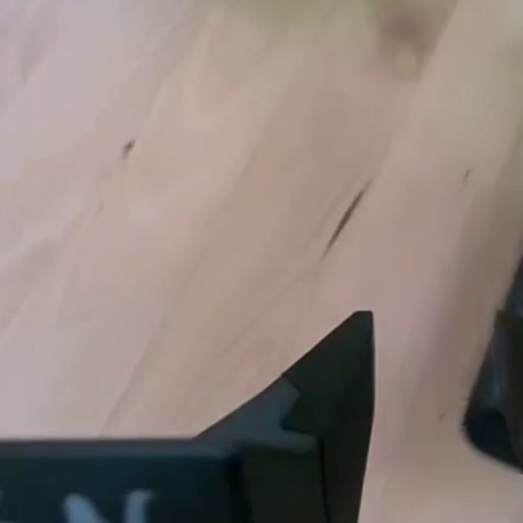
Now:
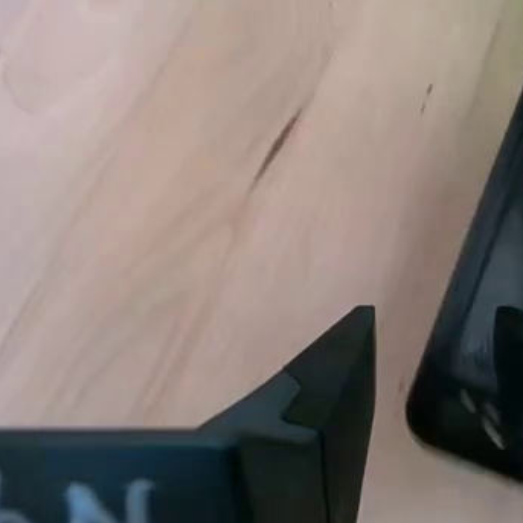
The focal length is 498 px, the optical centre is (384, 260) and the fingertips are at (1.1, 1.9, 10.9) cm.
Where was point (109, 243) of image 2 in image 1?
[213, 295]
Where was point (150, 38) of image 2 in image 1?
[245, 132]
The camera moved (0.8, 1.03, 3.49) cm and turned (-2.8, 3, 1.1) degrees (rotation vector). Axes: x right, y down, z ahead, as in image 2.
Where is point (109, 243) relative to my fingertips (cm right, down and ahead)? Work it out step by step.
Match in image 1: (213, 295)
Lens distortion: small
Without the rotation = (213, 295) rotated by (2.8, -3, -1.1) degrees = (184, 275)
Shift in x = 184 - 109 = 75 px
Pixels from centre = 184 - 384 = -200 px
Depth = (focal length * move right - pixels from centre * move ahead) / shift = (498 * 0.8 - (-200) * 3.49) / 75 = (398.4 - (-698)) / 75 = 1096.4 / 75 = 14.6 cm
Right of the camera = (x - centre x) * depth / focal length = (109 - 384) * 14.6 / 498 = -8.1 cm
Down from the camera = (y - centre y) * depth / focal length = (243 - 260) * 14.6 / 498 = -0.5 cm
Offset = (right, down, depth) - fingertips = (-8.1, -0.5, 14.6) - (1.1, 1.9, 10.9) = (-9.2, -2.4, 3.7) cm
Between the fingers? no
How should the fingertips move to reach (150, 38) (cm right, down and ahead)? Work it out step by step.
Match in image 1: (245, 132)
Lens distortion: small
Without the rotation = (245, 132) rotated by (2.8, -3, -1.1) degrees = (212, 106)
Shift in y = 106 - 38 = 68 px
Pixels from centre = 106 - 260 = -154 px
Depth = (focal length * move down - pixels from centre * move ahead) / shift = (498 * 1.03 - (-154) * 3.49) / 68 = (512.94 - (-537.46)) / 68 = 1050.4 / 68 = 15.4 cm
Right of the camera = (x - centre x) * depth / focal length = (150 - 384) * 15.4 / 498 = -7.2 cm
Down from the camera = (y - centre y) * depth / focal length = (38 - 260) * 15.4 / 498 = -6.9 cm
Offset = (right, down, depth) - fingertips = (-7.2, -6.9, 15.4) - (1.1, 1.9, 10.9) = (-8.3, -8.8, 4.5) cm
Between the fingers? no
